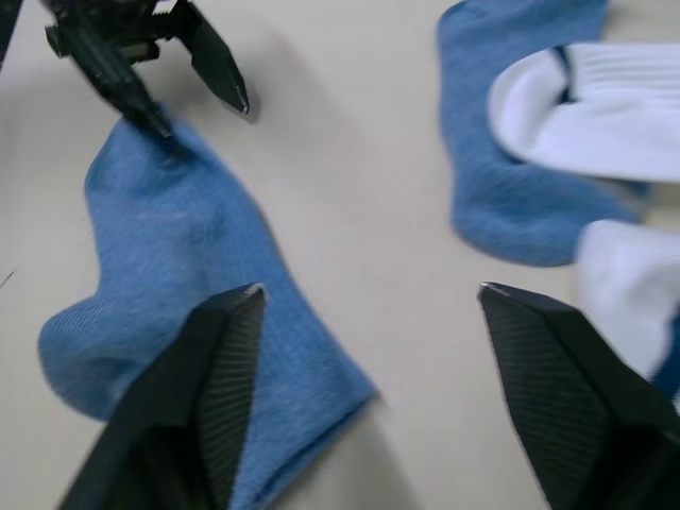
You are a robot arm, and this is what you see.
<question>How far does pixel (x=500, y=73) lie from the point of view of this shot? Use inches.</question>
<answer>7.9 in</answer>
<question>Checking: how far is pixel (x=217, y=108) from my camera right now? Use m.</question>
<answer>0.243 m</answer>
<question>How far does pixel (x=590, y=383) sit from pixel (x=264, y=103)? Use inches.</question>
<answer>8.7 in</answer>
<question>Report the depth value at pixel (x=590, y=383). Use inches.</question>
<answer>2.4 in</answer>
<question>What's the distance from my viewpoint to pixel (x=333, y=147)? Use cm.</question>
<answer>20.5 cm</answer>
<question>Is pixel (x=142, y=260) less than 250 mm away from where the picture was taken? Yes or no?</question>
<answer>yes</answer>
